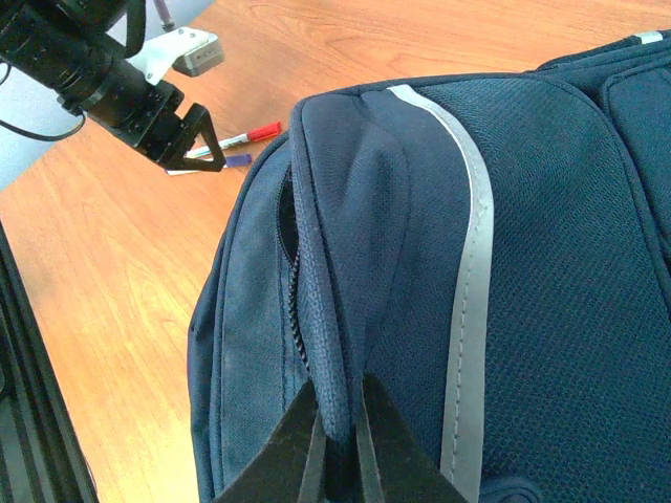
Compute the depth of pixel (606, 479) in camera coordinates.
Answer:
0.133 m.
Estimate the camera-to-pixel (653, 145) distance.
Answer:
0.194 m.
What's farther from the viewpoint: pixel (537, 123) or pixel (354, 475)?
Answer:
Pixel (537, 123).
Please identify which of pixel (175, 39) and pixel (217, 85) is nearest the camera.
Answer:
Pixel (175, 39).
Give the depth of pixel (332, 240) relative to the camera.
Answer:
0.100 m.
